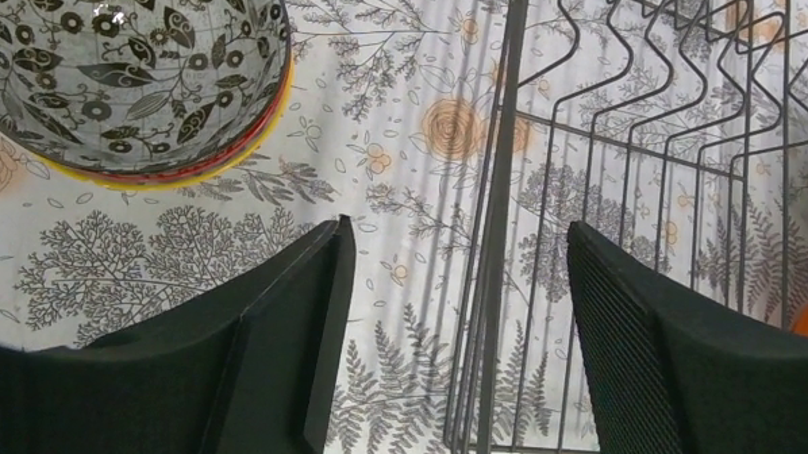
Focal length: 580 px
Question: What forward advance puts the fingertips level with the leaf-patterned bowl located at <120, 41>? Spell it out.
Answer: thirteen centimetres

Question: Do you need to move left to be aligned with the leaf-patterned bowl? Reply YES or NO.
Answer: YES

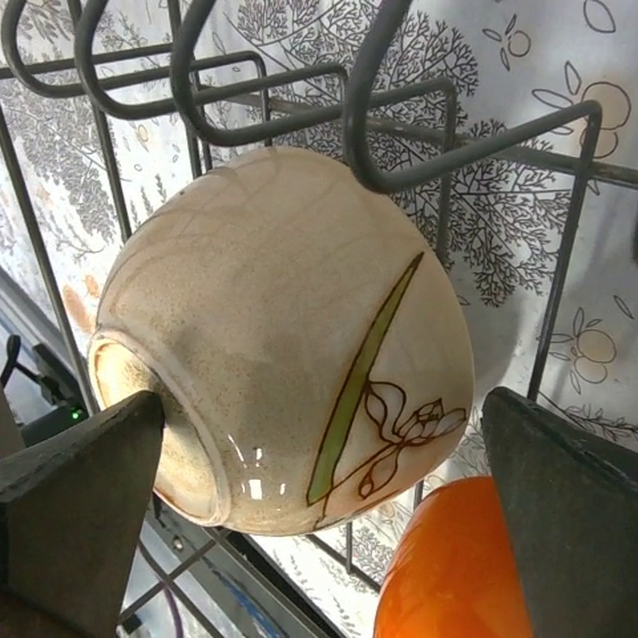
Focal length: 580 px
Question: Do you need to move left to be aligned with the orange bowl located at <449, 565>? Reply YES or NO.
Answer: NO

